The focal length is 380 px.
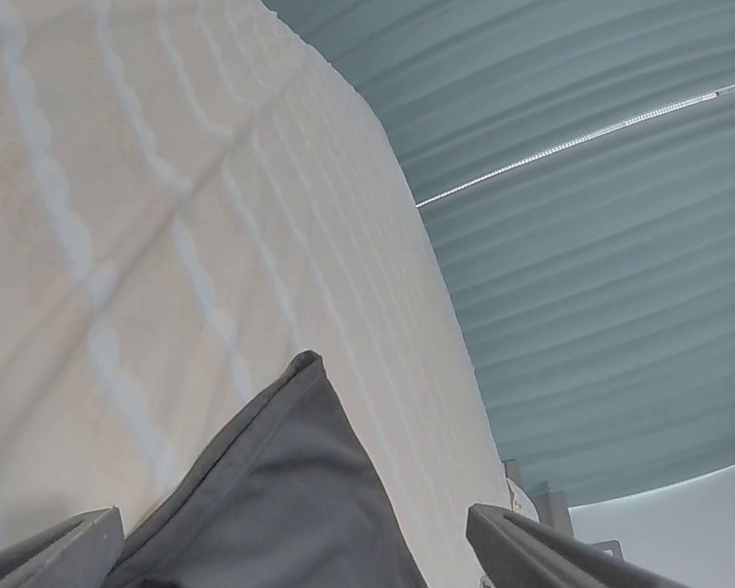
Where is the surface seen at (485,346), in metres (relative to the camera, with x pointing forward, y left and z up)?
(1.719, -0.546, -0.233)

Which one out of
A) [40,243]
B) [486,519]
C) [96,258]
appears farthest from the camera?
[96,258]

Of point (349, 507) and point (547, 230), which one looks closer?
point (349, 507)

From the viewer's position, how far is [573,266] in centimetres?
155.5

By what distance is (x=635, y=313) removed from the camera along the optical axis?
152.5cm

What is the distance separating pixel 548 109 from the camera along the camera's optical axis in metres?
1.444

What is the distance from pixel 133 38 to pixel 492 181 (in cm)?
154.1

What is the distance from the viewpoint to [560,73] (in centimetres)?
139.5

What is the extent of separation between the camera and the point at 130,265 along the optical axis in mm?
155

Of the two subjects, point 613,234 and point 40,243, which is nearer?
point 40,243

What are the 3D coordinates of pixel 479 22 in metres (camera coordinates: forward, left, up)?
(1.418, -0.512, 1.139)

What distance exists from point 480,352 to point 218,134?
164.3 centimetres

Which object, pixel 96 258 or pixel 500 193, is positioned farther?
pixel 500 193

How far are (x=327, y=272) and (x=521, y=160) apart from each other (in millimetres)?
1431

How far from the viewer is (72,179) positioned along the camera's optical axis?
13.7cm

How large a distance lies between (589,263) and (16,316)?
1.802 m

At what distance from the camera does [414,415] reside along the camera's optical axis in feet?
1.665

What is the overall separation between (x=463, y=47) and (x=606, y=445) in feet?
6.408

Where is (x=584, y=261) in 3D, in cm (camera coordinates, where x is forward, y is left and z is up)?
(154.2, -92.6, 14.8)

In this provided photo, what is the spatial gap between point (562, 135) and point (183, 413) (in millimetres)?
1728

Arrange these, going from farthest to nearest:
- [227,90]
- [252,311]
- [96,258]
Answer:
[227,90] > [252,311] > [96,258]

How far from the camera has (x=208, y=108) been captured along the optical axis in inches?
10.69

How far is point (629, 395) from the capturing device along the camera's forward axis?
1.611 m
